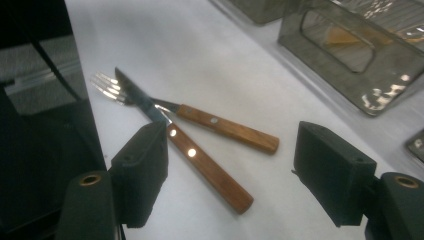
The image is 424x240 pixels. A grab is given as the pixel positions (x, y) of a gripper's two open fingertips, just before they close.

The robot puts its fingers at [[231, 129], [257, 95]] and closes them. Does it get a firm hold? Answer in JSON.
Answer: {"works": false, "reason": "finger_hits_object"}

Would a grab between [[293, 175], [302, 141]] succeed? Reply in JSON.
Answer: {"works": false, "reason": "misses"}

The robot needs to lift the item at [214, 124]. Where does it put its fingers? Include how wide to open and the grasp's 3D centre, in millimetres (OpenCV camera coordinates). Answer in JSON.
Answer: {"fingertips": [[208, 141], [223, 113]], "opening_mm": 36, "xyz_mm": [5, 7, 210]}

